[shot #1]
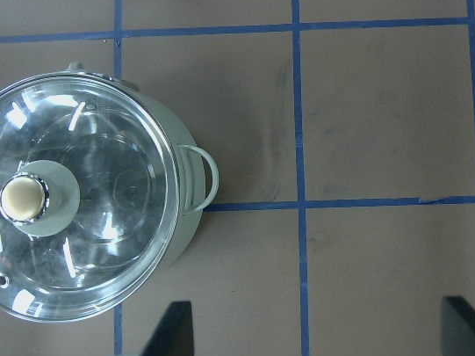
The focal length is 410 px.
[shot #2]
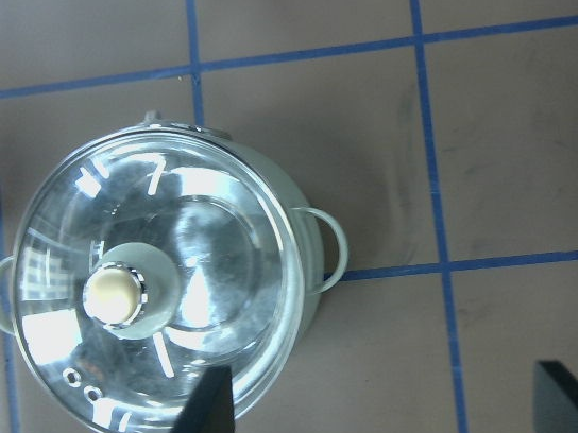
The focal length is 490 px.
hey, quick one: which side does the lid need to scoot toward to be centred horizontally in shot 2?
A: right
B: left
A: right

